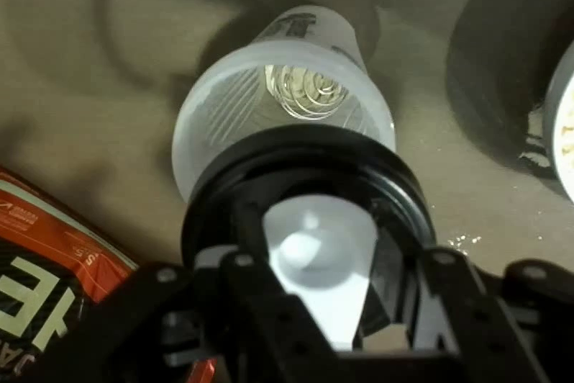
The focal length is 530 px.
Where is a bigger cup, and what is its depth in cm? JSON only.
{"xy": [292, 80], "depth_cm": 35.1}
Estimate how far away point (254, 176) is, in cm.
17.1
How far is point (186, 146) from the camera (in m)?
0.22
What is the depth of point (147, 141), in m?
0.43
